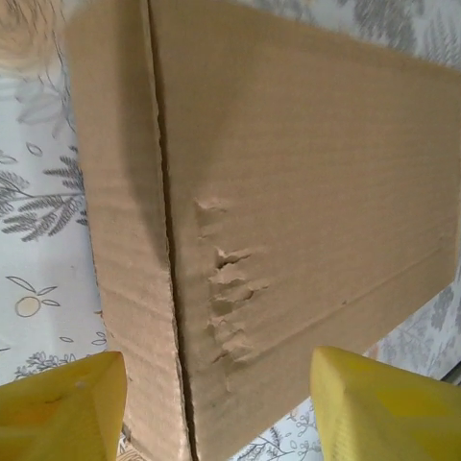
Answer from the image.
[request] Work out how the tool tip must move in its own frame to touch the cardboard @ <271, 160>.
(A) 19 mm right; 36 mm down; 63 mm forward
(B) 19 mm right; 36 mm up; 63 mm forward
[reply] (B) 19 mm right; 36 mm up; 63 mm forward
